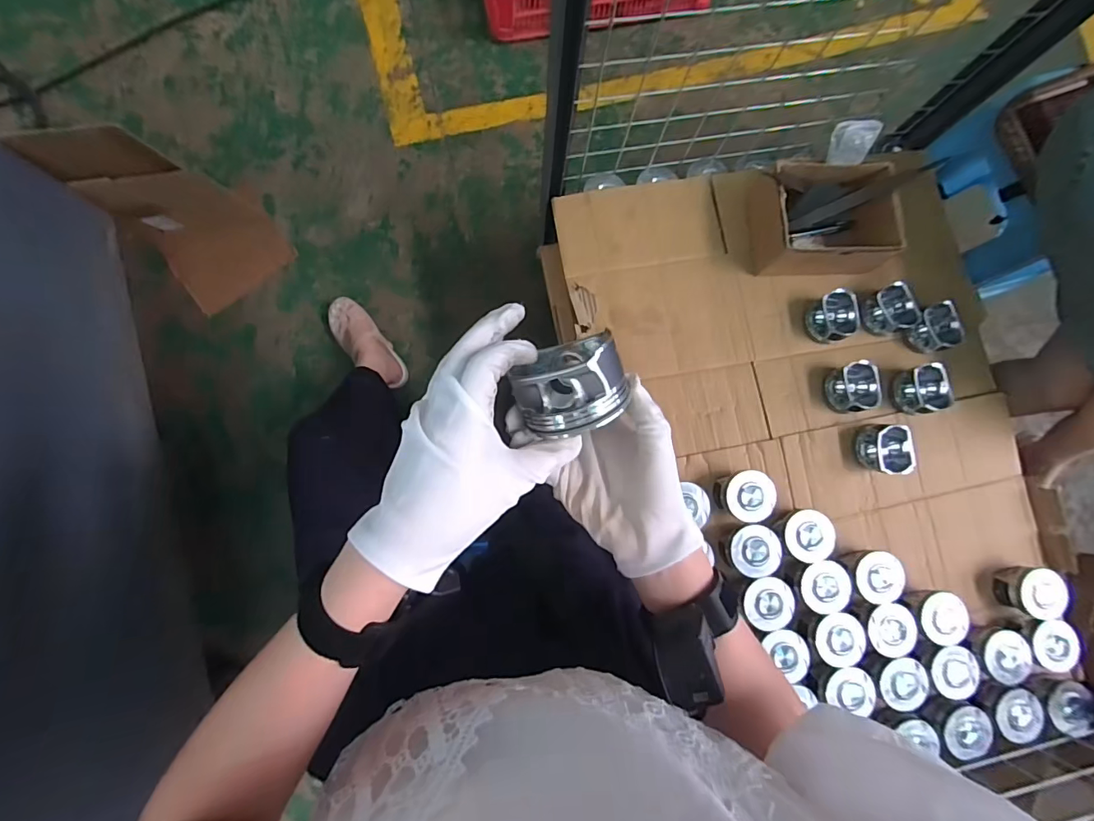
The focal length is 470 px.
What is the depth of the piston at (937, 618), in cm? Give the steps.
Edge pixels: (903, 597), (966, 637)
Actual size ~ 11.7 cm
Size in pixels = sqrt((966 - 903)**2 + (637 - 597)**2) = 75 px
Depth = focal length * actual size / size in pixels = 470 * 11.7 / 75 = 73.3 cm
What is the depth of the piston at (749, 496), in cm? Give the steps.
Edge pixels: (714, 495), (777, 495)
Actual size ~ 9.7 cm
Size in pixels = 777 - 714 = 63 px
Depth = focal length * actual size / size in pixels = 470 * 9.7 / 63 = 72.4 cm
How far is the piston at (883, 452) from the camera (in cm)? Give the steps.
Edge pixels: (851, 449), (915, 449)
Actual size ~ 10.2 cm
Size in pixels = 915 - 851 = 64 px
Depth = focal length * actual size / size in pixels = 470 * 10.2 / 64 = 74.9 cm
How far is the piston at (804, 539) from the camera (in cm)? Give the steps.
Edge pixels: (781, 536), (836, 536)
Actual size ~ 8.5 cm
Size in pixels = 836 - 781 = 55 px
Depth = focal length * actual size / size in pixels = 470 * 8.5 / 55 = 72.6 cm
